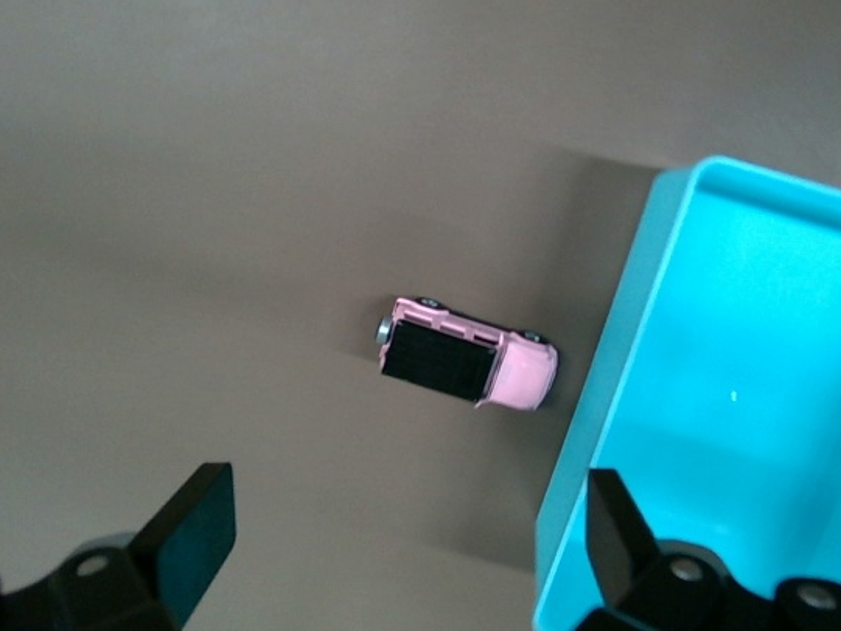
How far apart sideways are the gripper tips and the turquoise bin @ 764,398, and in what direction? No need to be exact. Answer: right by 25 cm
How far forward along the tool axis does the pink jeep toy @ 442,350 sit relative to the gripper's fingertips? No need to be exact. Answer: around 25 cm
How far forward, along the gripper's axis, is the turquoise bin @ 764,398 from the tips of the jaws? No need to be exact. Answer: around 28 cm
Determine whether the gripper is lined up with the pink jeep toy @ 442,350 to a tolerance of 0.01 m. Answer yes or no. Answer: no
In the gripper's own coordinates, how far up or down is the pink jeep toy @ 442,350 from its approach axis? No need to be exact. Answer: down by 3 cm
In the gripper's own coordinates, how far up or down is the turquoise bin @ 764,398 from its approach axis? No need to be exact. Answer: down by 8 cm
